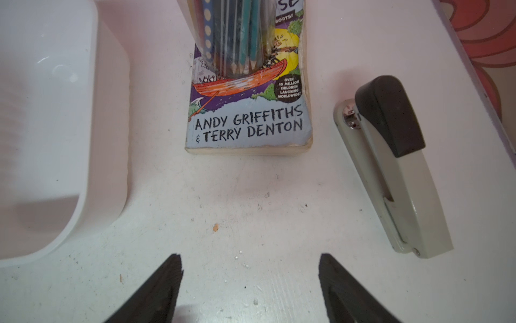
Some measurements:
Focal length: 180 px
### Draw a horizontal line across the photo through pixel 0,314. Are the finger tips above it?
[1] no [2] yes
[2]

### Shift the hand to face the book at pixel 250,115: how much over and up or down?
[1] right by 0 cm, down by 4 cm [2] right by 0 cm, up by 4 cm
[2]

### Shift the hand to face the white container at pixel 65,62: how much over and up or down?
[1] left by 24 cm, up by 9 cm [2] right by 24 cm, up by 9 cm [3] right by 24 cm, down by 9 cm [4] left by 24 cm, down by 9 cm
[1]

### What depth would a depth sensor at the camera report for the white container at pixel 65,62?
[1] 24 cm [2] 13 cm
[1]

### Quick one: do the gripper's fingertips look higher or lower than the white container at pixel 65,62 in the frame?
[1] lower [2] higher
[1]

